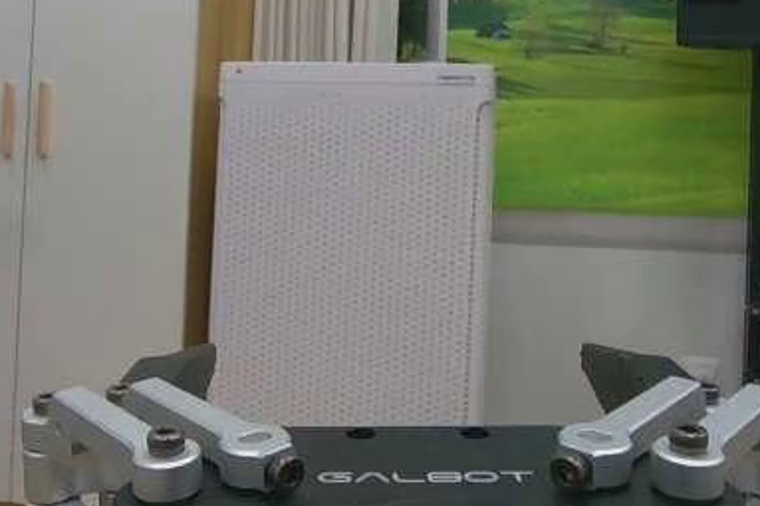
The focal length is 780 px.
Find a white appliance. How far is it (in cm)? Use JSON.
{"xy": [354, 239], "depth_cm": 151.1}
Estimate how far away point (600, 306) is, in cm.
191.7
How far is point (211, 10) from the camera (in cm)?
169.5
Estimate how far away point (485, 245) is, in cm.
148.8
